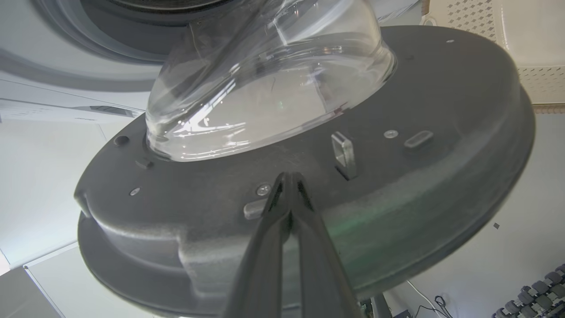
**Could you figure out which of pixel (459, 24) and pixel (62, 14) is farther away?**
Looking at pixel (459, 24) and pixel (62, 14), the one further back is pixel (459, 24).

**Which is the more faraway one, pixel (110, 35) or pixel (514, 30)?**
Comparing how far pixel (110, 35) and pixel (514, 30) are from the camera, the farther is pixel (514, 30).

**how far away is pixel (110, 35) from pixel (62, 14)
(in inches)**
Measured in 3D, the distance from pixel (62, 14) to pixel (110, 35) is 2.5 inches.

